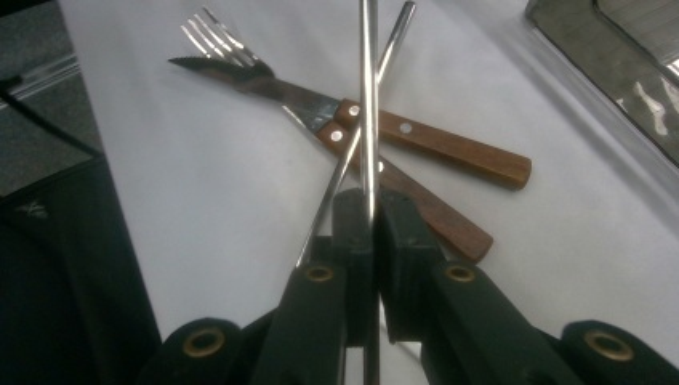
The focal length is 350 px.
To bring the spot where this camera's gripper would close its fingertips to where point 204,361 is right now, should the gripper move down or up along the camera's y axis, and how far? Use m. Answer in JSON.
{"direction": "down", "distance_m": 0.017}

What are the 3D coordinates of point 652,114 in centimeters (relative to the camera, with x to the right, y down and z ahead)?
(14.6, -3.6, 16.1)

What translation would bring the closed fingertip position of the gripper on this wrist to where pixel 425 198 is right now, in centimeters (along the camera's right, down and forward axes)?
(3.0, -0.4, 4.6)

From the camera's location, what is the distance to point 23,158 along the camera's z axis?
38.05 inches

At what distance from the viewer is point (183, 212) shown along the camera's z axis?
0.177 m

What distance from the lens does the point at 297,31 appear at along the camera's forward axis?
0.215 metres

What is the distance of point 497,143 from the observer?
0.177 meters

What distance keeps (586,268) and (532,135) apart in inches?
2.69

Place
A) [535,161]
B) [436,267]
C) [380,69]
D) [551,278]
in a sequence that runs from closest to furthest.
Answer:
[436,267] → [551,278] → [535,161] → [380,69]

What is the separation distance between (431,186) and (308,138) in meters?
0.069

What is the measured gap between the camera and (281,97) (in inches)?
7.44

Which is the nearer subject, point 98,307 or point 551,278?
point 551,278

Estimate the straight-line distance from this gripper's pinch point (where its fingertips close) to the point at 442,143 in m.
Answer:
0.075

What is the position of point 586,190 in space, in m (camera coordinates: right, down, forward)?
(0.118, -0.001, 0.165)

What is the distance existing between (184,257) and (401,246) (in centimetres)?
13.7

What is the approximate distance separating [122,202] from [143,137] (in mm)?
39

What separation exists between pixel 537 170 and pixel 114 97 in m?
0.240

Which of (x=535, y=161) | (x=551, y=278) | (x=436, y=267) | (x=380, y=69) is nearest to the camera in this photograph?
(x=436, y=267)

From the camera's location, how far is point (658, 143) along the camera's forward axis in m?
0.165

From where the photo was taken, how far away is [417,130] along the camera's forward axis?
6.74 inches

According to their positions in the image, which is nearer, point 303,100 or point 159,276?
point 159,276

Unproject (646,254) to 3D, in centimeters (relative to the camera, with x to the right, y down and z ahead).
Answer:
(13.5, 2.7, 15.2)

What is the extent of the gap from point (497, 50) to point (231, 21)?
0.164 m

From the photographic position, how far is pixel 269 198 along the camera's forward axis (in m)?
0.176

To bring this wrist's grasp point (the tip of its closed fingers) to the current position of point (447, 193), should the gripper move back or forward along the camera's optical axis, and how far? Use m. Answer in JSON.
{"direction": "forward", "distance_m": 0.057}

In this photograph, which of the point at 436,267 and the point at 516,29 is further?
the point at 516,29

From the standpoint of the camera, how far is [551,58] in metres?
0.193
